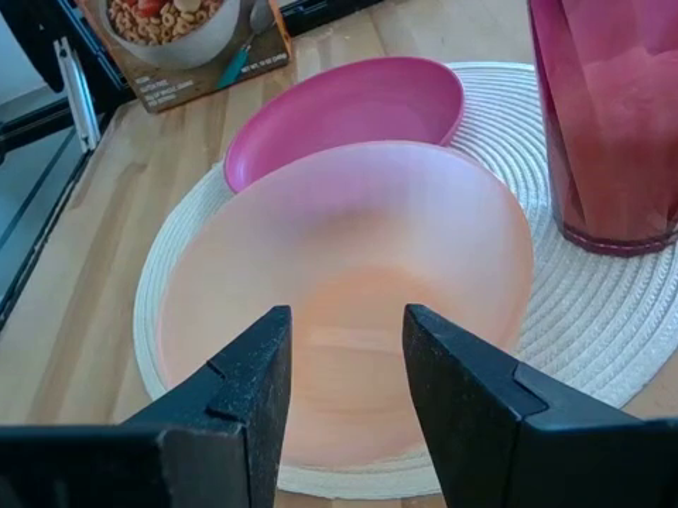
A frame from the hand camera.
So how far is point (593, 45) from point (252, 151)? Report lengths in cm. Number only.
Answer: 28.7
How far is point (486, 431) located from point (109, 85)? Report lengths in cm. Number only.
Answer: 69.7
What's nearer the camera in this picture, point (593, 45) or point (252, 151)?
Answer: point (593, 45)
